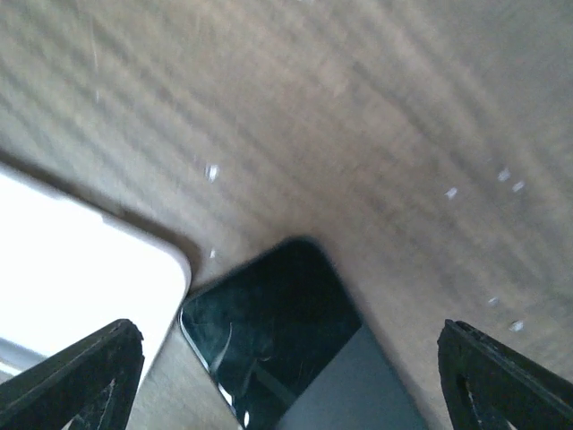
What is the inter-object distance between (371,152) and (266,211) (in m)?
0.052

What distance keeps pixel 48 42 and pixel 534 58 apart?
0.675ft

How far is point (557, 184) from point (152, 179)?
179 mm

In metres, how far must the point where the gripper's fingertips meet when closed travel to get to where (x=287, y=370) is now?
0.067

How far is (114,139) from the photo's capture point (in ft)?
0.484

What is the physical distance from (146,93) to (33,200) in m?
0.064

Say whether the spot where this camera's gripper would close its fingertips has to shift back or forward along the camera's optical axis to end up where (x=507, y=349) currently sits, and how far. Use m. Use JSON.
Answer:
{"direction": "back", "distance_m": 0.022}

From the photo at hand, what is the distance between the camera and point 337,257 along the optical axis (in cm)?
15.6

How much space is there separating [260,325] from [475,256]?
0.333 ft

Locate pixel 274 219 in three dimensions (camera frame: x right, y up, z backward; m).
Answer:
(-0.005, -0.002, -0.153)

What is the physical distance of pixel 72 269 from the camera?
0.148 m

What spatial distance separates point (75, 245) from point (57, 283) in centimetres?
1.9

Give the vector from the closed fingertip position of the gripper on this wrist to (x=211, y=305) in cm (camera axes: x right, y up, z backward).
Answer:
(-3.3, -0.4, -5.3)

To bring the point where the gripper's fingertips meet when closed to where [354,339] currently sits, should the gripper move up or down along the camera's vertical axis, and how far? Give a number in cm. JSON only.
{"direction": "down", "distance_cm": 2.0}

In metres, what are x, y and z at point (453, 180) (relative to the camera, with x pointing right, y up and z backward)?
(0.075, 0.015, -0.154)

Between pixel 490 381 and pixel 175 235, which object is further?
pixel 175 235

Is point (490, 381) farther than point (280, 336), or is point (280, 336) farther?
point (280, 336)

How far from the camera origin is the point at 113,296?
14.9 centimetres

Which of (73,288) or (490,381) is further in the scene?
(73,288)

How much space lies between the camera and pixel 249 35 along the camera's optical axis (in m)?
0.145

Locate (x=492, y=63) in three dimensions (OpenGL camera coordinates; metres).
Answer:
(0.090, 0.066, -0.149)

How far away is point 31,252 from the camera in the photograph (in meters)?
0.147

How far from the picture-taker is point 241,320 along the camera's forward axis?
0.150 m

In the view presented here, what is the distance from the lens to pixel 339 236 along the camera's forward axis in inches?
6.09

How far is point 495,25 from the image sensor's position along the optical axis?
14.8 cm
